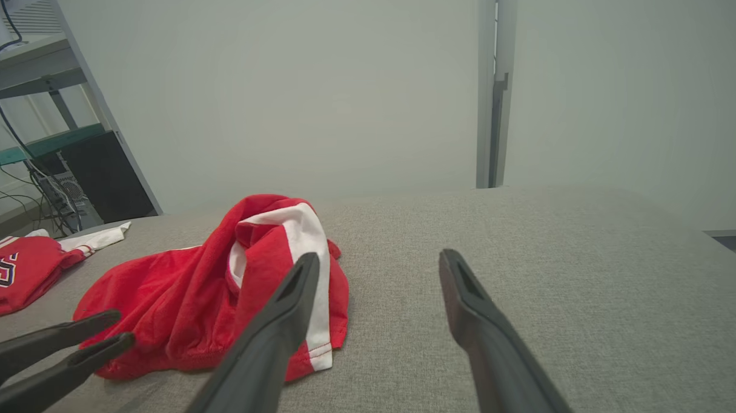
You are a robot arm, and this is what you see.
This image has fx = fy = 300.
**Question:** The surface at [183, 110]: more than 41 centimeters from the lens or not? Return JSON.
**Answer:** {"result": true}

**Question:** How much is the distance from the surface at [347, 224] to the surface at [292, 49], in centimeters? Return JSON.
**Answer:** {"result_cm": 49.1}

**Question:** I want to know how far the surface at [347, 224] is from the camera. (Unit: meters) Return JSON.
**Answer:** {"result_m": 0.404}

